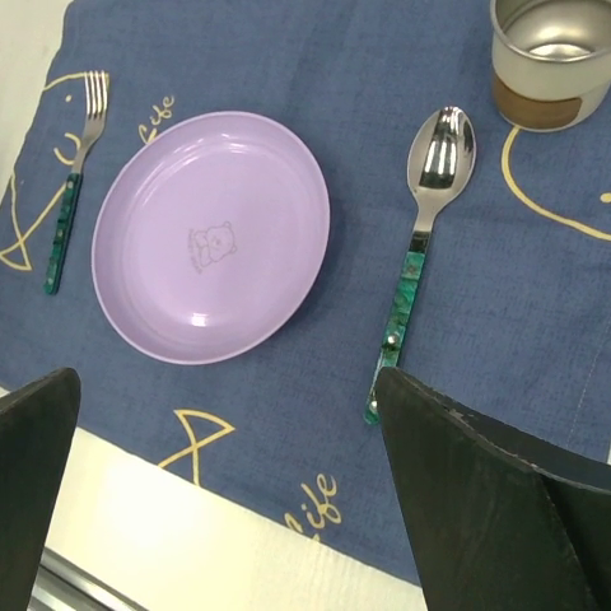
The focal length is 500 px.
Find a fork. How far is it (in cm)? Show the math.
Location: (96, 82)
Edges: (57, 290), (99, 72)
Span in pixels = sqrt((99 - 57)**2 + (290 - 72)**2) = 222 px
Physical span ~ 22.0 cm
Depth = focal length * physical span / span in pixels = 500 * 22.0 / 222 = 49.5 cm
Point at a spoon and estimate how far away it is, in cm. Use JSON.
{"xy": [444, 149], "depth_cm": 31.5}
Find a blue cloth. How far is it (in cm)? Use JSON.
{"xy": [526, 330], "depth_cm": 29.9}
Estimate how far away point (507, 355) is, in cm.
30.0
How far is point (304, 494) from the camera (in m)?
0.33
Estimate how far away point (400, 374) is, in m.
0.14
